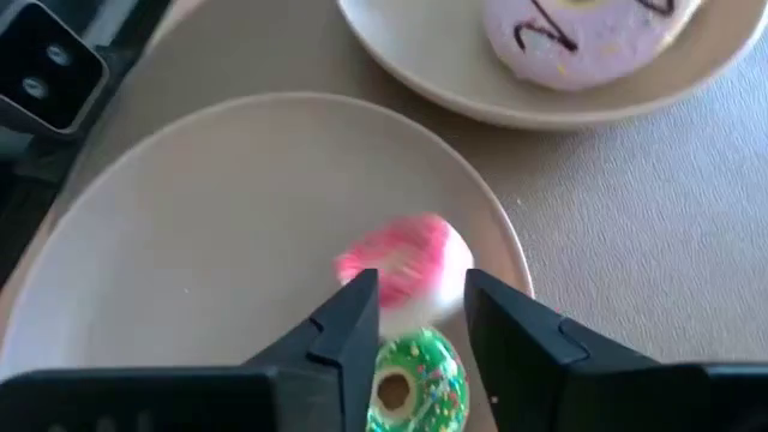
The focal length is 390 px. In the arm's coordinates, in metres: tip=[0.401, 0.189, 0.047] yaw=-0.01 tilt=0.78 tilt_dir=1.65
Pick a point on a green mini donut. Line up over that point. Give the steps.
Green mini donut: pixel (420, 397)
Spot straight below the gripper: (426, 299)
Error right in the image ≈ -0.003 m
Error up in the image ≈ -0.030 m
Image right, in the arm's axes = (cos(yaw), sin(yaw)) = (cos(-0.01), sin(-0.01)) = (1.000, -0.010)
Image up, in the arm's axes = (-sin(yaw), cos(yaw)) = (0.010, 1.000)
Move = error right * image right + error up * image up = -0.003 * (1.000, -0.010) + (-0.030) * (0.010, 1.000) = (-0.003, -0.030) m
New position = tip + move = (0.401, 0.189) + (-0.003, -0.030) = (0.398, 0.159) m
Distance to move = sqrt((-0.003)^2 + (-0.030)^2) = 0.030 m
Already lined up (within 0.02 m)? 0.030 >= 0.02, so no
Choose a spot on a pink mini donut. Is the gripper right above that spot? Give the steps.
Pink mini donut: pixel (571, 43)
Spot straight below the gripper: (426, 299)
Error right in the image ≈ 0.066 m
Error up in the image ≈ 0.108 m
Image right, in the arm's axes = (cos(yaw), sin(yaw)) = (cos(-0.01), sin(-0.01)) = (1.000, -0.010)
Image up, in the arm's axes = (-sin(yaw), cos(yaw)) = (0.010, 1.000)
Move = error right * image right + error up * image up = 0.066 * (1.000, -0.010) + 0.108 * (0.010, 1.000) = (0.067, 0.107) m
New position = tip + move = (0.401, 0.189) + (0.067, 0.107) = (0.468, 0.296) m
Distance to move = sqrt(0.067^2 + 0.107^2) = 0.126 m
Lined up (within 0.02 m)? 0.126 >= 0.02, so no
